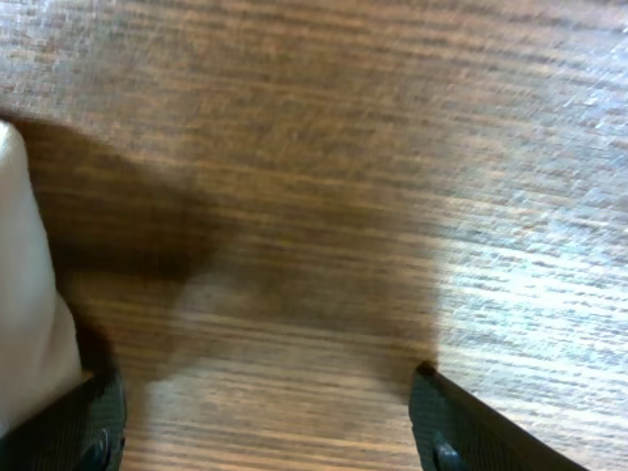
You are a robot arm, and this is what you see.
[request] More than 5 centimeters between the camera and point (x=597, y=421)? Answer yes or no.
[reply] yes
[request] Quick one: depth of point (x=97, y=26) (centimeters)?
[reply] approx. 6.2 centimeters
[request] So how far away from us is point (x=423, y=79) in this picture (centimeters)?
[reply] approx. 6.6 centimeters
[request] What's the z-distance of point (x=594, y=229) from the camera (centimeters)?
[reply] approx. 7.9 centimeters
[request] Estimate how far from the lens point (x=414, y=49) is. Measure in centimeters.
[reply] approx. 6.4 centimeters
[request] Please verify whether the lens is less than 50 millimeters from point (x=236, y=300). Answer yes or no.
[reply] no
